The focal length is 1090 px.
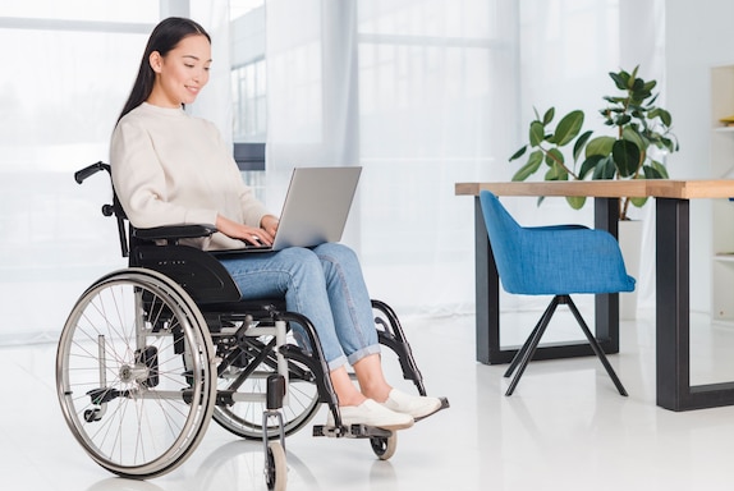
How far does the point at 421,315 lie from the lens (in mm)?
5724

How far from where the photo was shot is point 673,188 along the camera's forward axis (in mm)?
3136

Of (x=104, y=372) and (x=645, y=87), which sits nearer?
(x=104, y=372)

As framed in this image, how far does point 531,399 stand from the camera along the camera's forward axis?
349cm

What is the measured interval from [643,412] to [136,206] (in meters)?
1.64

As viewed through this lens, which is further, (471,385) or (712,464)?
(471,385)

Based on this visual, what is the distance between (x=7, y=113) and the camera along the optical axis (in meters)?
4.91

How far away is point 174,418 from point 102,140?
211cm

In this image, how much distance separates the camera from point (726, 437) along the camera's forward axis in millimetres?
2928

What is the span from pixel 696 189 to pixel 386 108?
272 centimetres

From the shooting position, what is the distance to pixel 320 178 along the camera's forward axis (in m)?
2.58

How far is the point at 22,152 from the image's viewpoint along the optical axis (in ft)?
16.2

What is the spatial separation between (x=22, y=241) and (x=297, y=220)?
9.08 ft

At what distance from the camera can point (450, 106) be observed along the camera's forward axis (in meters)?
5.80

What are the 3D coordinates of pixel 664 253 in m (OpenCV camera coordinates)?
(0.89, 0.02, 3.26)

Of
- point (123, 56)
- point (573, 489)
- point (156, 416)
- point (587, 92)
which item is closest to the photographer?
point (573, 489)

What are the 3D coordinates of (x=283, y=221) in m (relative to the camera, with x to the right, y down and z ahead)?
(-0.20, -0.06, 2.55)

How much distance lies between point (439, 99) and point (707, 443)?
3.22 metres

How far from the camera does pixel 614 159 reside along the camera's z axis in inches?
196

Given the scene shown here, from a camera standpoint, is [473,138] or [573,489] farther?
[473,138]

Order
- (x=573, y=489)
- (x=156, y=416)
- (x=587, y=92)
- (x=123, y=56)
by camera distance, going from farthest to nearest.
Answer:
(x=587, y=92)
(x=123, y=56)
(x=156, y=416)
(x=573, y=489)

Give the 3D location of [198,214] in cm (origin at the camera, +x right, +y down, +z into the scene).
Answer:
(-40, -8, 262)

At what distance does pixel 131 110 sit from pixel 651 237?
385 centimetres
